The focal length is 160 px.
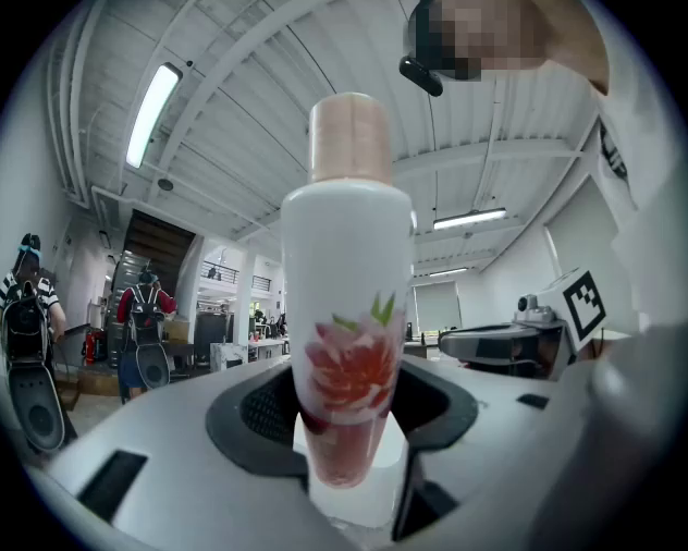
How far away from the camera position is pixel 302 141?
1.405 m

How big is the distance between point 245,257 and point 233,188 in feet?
5.453

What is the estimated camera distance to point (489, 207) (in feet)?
7.584

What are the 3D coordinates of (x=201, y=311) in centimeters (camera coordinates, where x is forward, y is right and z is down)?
(249.5, -267.4, 69.1)

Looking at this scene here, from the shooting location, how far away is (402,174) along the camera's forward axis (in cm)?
164.4

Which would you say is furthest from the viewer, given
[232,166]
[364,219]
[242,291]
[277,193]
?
[242,291]

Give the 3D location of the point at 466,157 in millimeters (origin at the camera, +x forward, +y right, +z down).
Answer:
(1303, 1327, -1282)

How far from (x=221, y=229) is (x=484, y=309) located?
7.287 meters

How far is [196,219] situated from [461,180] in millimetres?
4282

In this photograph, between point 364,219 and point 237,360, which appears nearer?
point 364,219

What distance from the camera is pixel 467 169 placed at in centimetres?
164.8

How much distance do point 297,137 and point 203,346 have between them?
11.848 feet

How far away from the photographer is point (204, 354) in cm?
232.1

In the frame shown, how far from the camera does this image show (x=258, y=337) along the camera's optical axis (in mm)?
3377

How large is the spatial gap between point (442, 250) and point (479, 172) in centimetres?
279.6

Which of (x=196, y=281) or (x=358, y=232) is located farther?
(x=196, y=281)

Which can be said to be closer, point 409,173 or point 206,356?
point 409,173

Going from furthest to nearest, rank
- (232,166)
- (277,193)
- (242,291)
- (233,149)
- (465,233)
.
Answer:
(242,291) → (465,233) → (277,193) → (232,166) → (233,149)

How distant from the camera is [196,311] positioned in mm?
2411

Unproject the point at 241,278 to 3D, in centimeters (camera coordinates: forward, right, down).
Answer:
(314.7, -217.3, 5.9)

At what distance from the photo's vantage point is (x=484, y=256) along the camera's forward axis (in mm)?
4066

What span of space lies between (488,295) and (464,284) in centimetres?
85.8

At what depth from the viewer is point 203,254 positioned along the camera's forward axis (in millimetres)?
2572
